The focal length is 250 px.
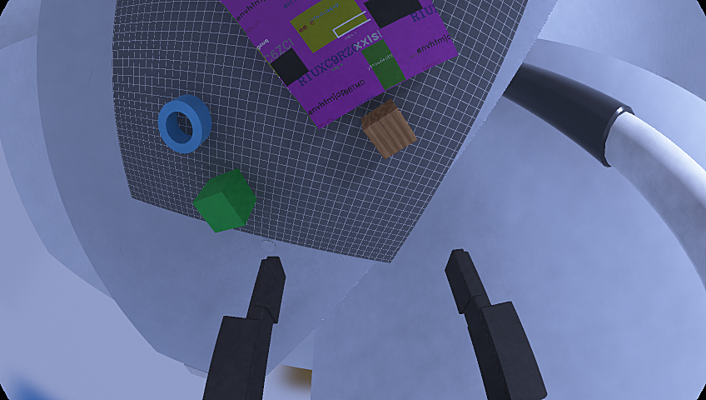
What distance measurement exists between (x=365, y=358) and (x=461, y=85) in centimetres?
96.4

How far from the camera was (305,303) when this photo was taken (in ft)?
1.271

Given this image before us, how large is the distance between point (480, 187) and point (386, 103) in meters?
0.547

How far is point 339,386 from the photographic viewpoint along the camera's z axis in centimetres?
91.2

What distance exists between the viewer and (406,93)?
187mm

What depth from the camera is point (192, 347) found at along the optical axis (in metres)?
0.662

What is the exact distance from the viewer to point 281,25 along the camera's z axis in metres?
0.136

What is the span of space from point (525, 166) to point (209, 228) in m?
0.642

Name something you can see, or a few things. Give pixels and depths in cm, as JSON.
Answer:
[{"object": "cube", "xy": [387, 129], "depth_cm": 17.6}, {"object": "block", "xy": [226, 201], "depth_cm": 20.1}]

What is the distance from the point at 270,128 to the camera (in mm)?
204

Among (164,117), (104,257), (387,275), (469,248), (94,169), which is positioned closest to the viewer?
(164,117)

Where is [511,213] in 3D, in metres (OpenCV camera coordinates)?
(0.368, 0.032, 0.493)

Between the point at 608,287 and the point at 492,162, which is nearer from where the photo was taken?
the point at 608,287

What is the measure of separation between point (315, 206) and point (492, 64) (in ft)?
0.721

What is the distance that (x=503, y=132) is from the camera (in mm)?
589

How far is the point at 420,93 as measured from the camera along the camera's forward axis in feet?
0.613

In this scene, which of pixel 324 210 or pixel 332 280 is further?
pixel 332 280

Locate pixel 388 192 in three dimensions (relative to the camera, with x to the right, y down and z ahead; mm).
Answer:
(36, -8, 248)
